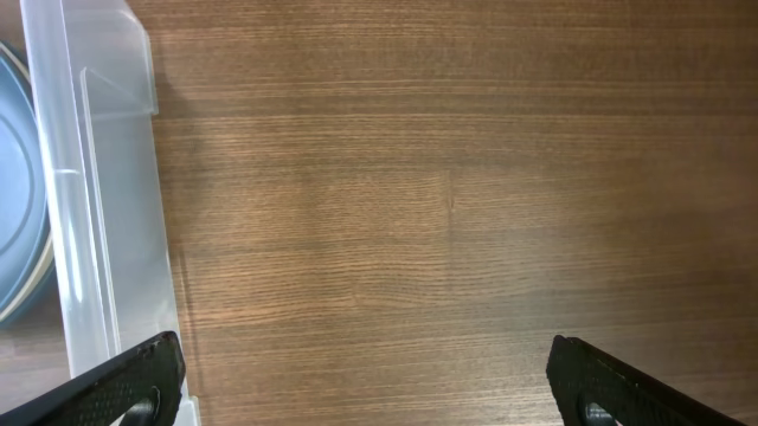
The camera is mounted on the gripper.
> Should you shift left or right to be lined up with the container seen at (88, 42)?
left
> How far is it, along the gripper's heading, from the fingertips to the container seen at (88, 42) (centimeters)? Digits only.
10.9
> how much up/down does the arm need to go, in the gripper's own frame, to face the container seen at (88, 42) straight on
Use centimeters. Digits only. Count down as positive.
-7.0
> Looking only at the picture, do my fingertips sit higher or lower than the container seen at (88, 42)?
lower
